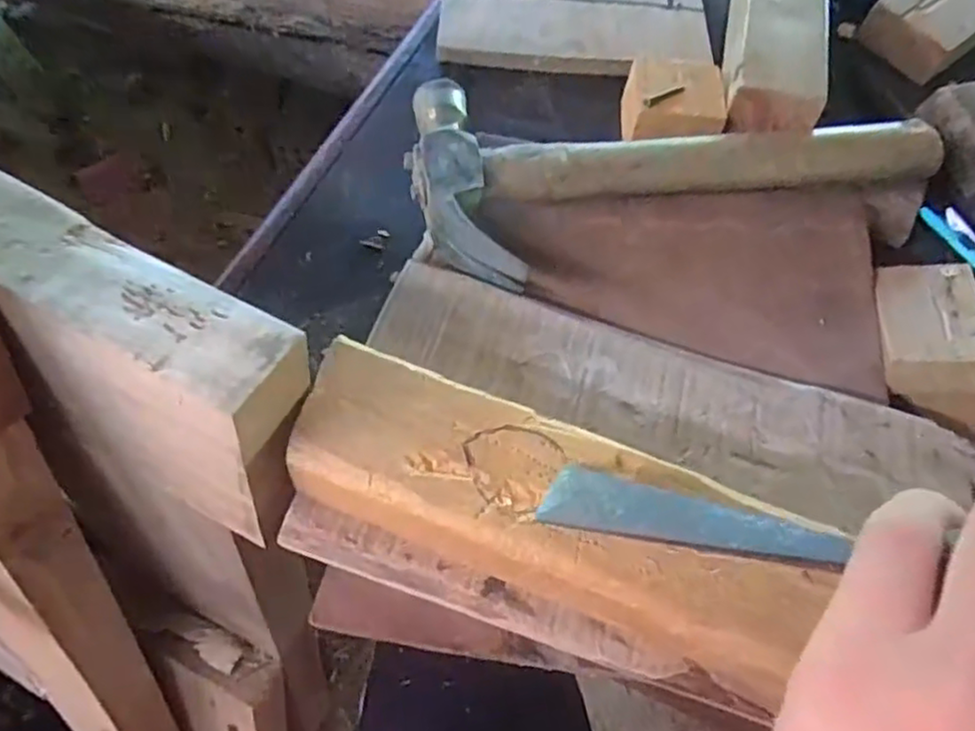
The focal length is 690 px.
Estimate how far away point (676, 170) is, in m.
0.348
